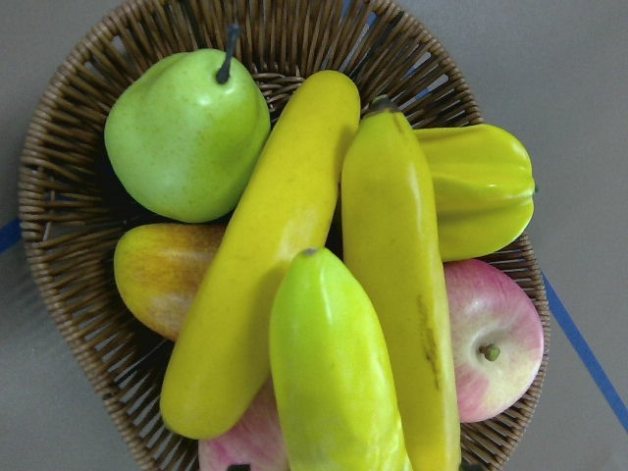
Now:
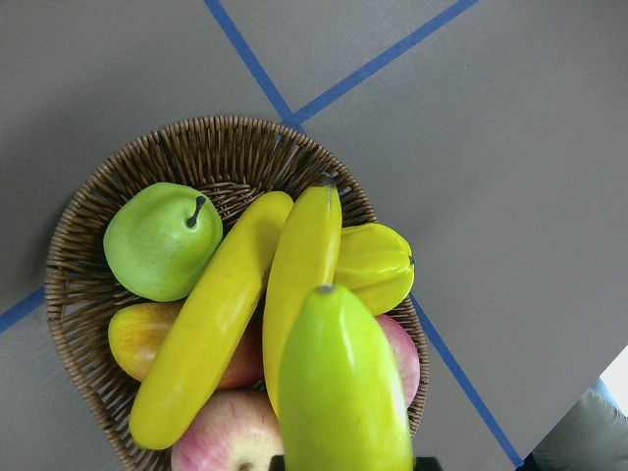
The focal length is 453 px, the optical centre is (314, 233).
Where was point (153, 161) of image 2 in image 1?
[172, 29]
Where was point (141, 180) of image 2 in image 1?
[155, 55]
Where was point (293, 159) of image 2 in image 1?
[367, 36]
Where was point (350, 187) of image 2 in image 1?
[447, 75]
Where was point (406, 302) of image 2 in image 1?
[522, 241]
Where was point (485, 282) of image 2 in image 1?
[612, 226]
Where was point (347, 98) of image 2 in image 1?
out of view
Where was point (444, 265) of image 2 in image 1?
[560, 202]
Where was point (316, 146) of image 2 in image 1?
[400, 13]
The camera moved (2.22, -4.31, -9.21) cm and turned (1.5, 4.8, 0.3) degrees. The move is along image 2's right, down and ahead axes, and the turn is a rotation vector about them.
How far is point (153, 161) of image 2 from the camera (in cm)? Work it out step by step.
In image 1: (172, 29)
Lens distortion: small
Corrected for the turn = (172, 29) rotated by (-1.5, -4.8, -0.3) degrees = (130, 38)
Disparity in y = 38 - 161 = -123 px
Pixels from centre = 38 - 233 = -195 px
Depth = (focal length * move down - pixels from centre * move ahead) / disparity = (453 * (-4.31) - (-195) * (-9.21)) / (-123) = (-1952.43 - 1795.95) / (-123) = -3748.38 / (-123) = 30.5 cm
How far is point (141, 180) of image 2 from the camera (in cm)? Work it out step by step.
In image 1: (155, 55)
Lens distortion: small
Corrected for the turn = (155, 55) rotated by (-1.5, -4.8, -0.3) degrees = (112, 64)
Disparity in y = 64 - 180 = -116 px
Pixels from centre = 64 - 233 = -169 px
Depth = (focal length * move down - pixels from centre * move ahead) / disparity = (453 * (-4.31) - (-169) * (-9.21)) / (-116) = (-1952.43 - 1556.49) / (-116) = -3508.92 / (-116) = 30.2 cm
